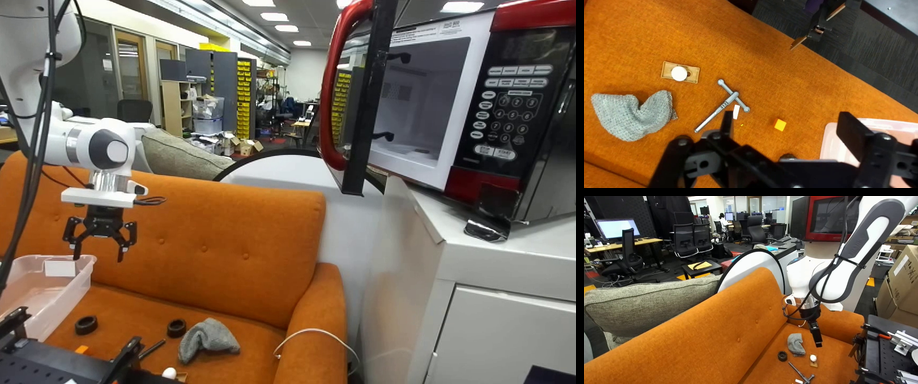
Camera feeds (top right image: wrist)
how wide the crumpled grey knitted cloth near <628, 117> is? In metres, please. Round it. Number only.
0.11
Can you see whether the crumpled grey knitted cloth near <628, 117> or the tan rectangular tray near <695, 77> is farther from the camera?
tan rectangular tray
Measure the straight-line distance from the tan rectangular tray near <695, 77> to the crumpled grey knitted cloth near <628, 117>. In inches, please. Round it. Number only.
7
